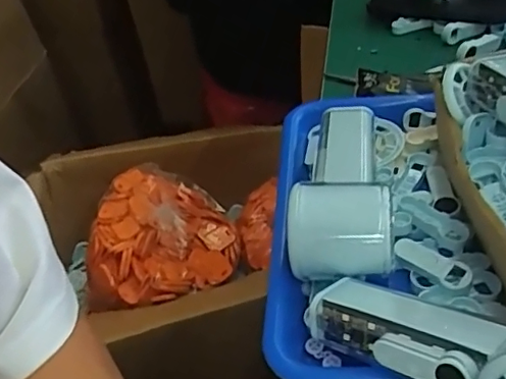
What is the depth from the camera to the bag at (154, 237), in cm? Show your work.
Opposite edges: (88, 241), (240, 241)
Actual size parallel to the image plane ~ 19.4 cm
Size in pixels = 240 - 88 = 152 px
Focal length ~ 580 px
Depth = focal length * actual size / size in pixels = 580 * 19.4 / 152 = 74.0 cm
